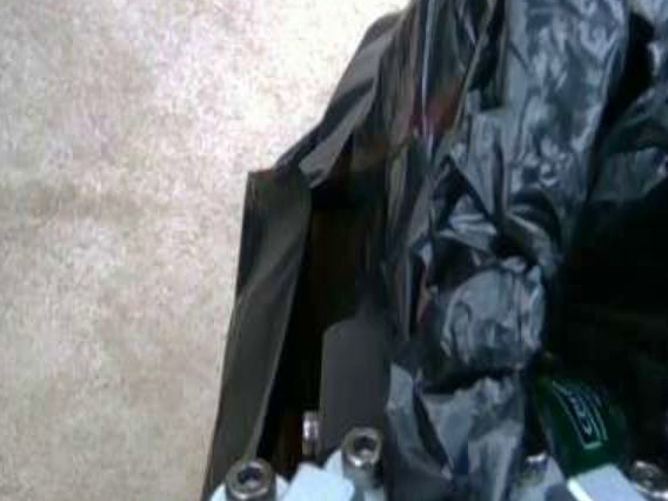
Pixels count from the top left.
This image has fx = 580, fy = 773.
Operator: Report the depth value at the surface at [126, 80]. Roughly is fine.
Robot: 60 centimetres
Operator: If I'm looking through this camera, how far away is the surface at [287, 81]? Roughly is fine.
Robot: 70 centimetres
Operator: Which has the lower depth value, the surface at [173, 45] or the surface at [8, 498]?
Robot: the surface at [8, 498]
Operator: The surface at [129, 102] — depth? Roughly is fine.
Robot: 59 centimetres
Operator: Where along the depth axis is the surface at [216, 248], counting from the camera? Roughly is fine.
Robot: 57 centimetres
